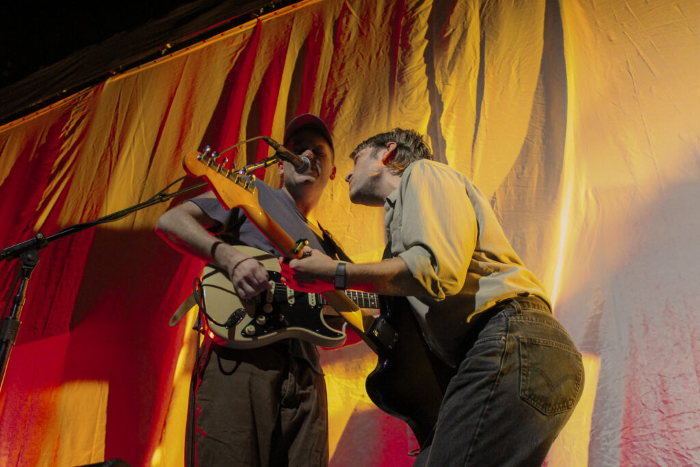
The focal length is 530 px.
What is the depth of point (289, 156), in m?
1.868
